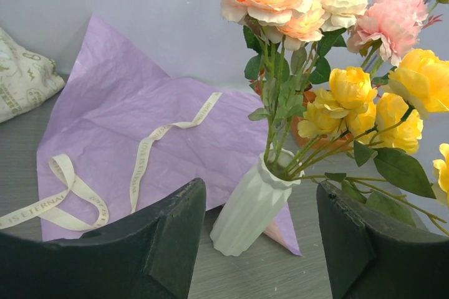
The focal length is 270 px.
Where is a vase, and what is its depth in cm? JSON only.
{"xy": [261, 193], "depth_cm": 38.6}
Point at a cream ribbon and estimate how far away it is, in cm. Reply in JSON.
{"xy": [45, 210], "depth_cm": 43.1}
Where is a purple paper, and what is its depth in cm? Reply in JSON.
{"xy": [121, 99], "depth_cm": 65.2}
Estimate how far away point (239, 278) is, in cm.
49.4
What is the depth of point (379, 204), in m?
0.256
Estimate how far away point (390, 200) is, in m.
0.261
